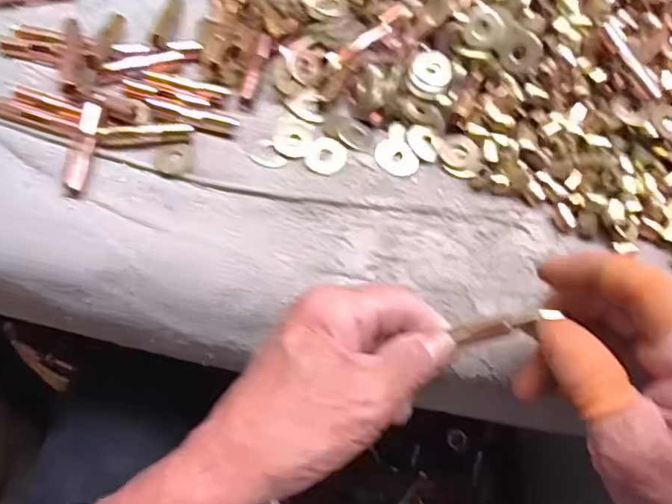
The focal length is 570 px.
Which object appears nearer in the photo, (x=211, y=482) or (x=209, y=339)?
(x=211, y=482)

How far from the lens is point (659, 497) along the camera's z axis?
0.19 m

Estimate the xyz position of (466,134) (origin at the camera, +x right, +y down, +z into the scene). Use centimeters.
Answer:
(7.5, -6.6, 32.6)

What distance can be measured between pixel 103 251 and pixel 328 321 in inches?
5.45

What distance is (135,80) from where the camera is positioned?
13.19 inches

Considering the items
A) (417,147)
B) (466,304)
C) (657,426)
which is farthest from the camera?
(417,147)

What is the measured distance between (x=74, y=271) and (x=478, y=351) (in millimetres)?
210

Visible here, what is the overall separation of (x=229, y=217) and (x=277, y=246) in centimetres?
3.2

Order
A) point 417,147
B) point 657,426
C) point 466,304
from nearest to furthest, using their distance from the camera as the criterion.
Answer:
point 657,426 < point 466,304 < point 417,147

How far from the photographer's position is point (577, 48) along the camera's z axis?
1.053 ft

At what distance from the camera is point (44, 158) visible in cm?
30.5

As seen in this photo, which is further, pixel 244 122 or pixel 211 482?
pixel 244 122

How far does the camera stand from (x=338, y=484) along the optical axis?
0.60 metres

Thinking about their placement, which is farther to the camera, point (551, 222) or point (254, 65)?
point (254, 65)

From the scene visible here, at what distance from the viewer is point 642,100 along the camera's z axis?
1.017 ft

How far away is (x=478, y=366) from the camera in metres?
0.28

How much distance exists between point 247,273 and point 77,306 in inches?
3.65

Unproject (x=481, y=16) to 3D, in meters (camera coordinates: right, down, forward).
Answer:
(0.084, -0.133, 0.332)

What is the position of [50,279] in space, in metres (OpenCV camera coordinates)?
(-0.146, 0.015, 0.294)

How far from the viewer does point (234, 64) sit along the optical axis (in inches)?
13.21

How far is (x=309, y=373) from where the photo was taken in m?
0.21

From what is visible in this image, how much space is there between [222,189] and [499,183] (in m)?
0.15

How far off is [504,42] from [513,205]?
0.09 metres
